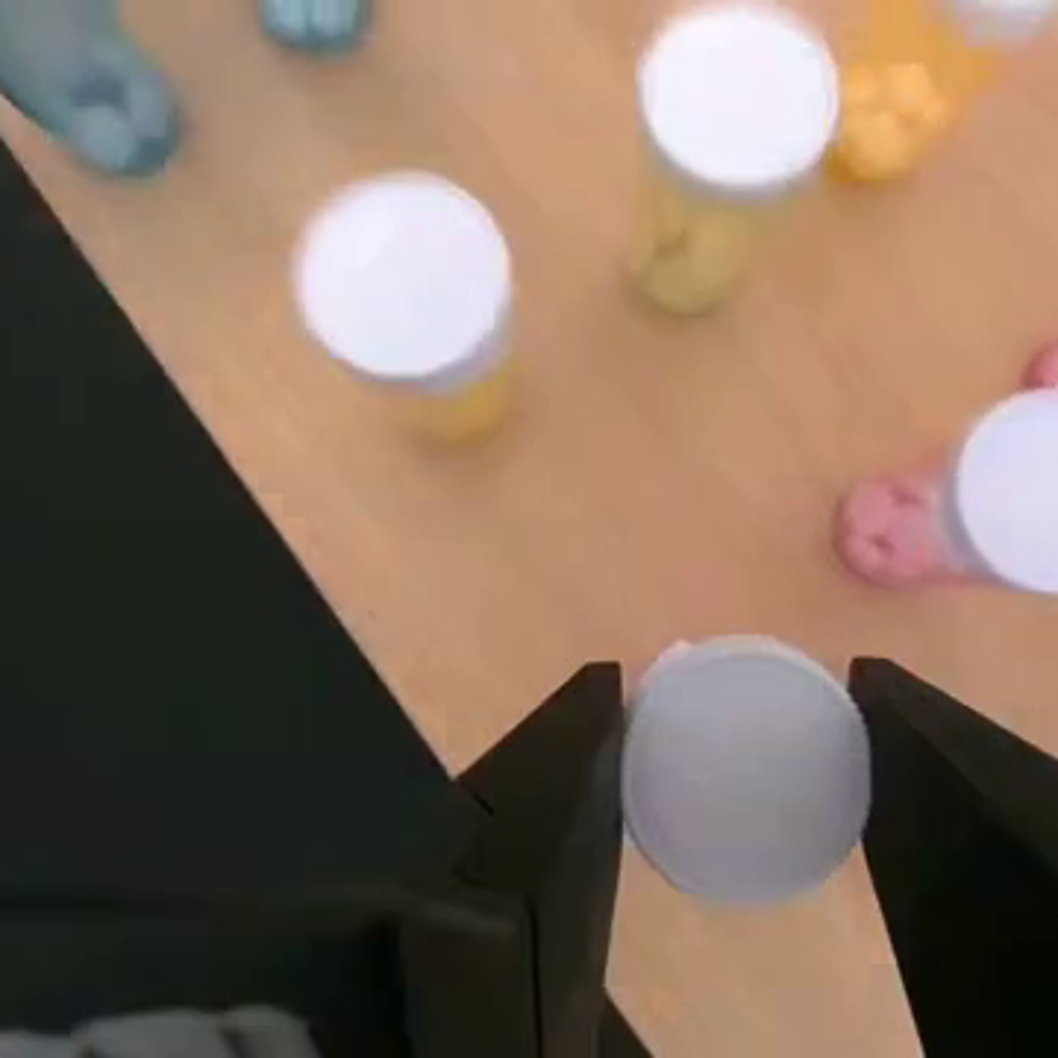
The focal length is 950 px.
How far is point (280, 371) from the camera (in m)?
0.177
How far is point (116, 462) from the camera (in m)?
0.177
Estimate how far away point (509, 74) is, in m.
0.185
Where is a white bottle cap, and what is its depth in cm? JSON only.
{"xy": [736, 63], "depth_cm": 12.3}
